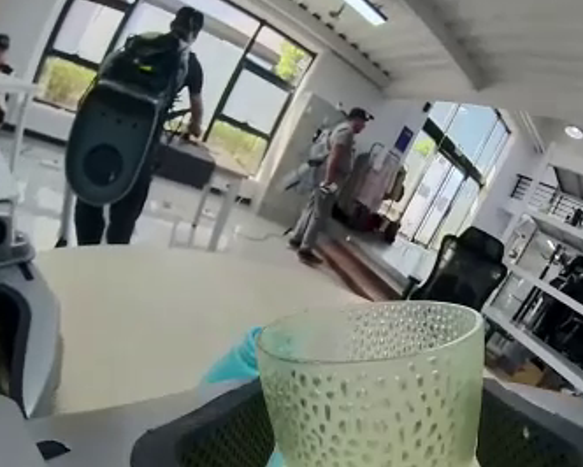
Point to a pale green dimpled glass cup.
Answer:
(369, 411)

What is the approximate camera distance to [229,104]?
3822 mm

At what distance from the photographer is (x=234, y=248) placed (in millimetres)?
2726

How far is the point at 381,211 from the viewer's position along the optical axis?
16.346 feet

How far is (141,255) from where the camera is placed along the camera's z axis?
15.65 inches

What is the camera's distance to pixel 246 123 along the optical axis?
402.2cm

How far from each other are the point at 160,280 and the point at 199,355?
5.46 inches

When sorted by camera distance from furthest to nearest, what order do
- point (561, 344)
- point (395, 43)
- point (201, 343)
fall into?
1. point (395, 43)
2. point (561, 344)
3. point (201, 343)

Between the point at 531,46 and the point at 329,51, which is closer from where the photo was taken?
the point at 531,46

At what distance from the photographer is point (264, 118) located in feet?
13.315

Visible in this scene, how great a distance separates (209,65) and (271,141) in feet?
4.645

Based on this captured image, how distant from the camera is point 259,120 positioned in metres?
4.050

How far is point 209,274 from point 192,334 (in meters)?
0.145

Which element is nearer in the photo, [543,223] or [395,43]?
[543,223]

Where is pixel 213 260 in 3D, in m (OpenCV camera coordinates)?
(-0.138, 0.046, 0.478)

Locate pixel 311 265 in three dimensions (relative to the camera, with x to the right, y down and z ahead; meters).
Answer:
(0.214, 0.354, 2.917)

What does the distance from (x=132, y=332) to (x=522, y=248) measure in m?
2.287

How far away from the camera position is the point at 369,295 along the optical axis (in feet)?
7.826
